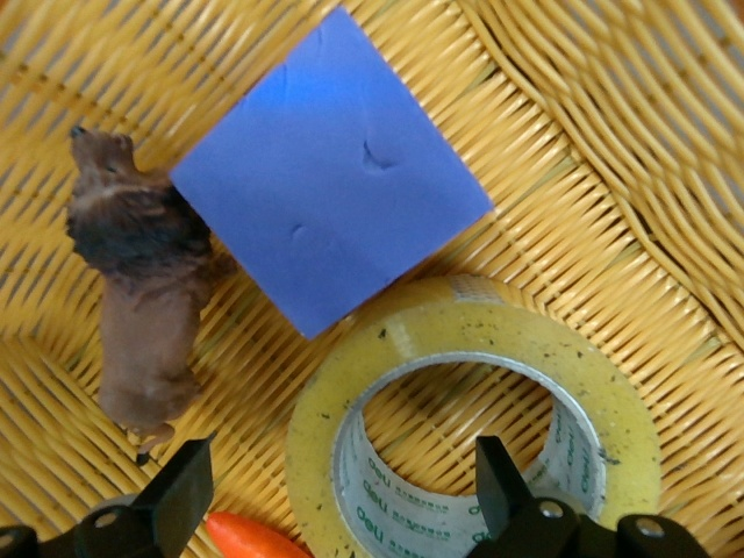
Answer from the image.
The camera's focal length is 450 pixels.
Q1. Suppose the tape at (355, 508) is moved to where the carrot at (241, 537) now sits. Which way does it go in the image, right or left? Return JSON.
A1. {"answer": "left"}

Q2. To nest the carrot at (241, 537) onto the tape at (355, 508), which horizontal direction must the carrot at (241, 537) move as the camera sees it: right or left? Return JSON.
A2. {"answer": "right"}

